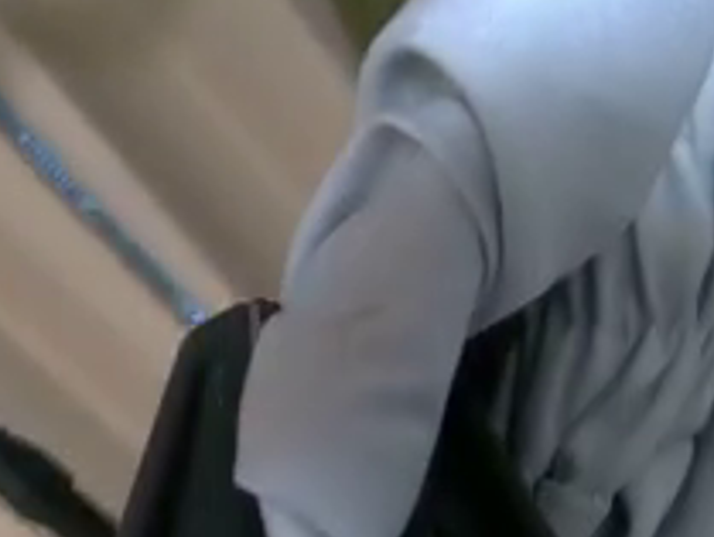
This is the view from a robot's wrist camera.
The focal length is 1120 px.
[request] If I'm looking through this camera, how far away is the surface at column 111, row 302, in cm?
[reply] Depth: 77.8 cm.
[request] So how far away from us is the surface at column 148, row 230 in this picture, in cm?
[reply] Its depth is about 76.9 cm.
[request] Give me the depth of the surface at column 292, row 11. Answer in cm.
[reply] The depth is 75.0 cm.
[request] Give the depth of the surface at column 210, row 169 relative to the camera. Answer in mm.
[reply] It's roughly 767 mm from the lens.
